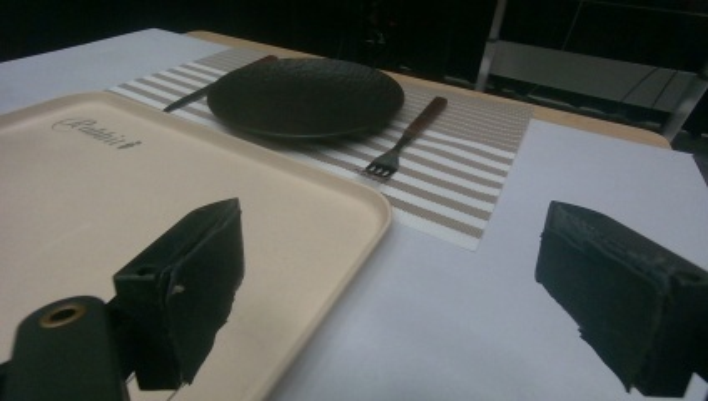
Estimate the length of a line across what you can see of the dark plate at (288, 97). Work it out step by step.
True size ≈ 20.2 cm
Opposite edges: (207, 98), (403, 98)
Size in the image = 403 − 207 = 196 px
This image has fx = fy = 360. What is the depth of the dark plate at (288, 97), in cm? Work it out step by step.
Distance from the camera = focal length × true size / size in the image = 360 × 20.2 / 196 = 37.1 cm
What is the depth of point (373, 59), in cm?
193.4
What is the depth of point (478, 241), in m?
0.254
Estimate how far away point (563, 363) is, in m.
0.185
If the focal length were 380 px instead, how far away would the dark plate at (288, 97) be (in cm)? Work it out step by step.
Distance from the camera = focal length × true size / size in the image = 380 × 20.2 / 196 = 39.2 cm
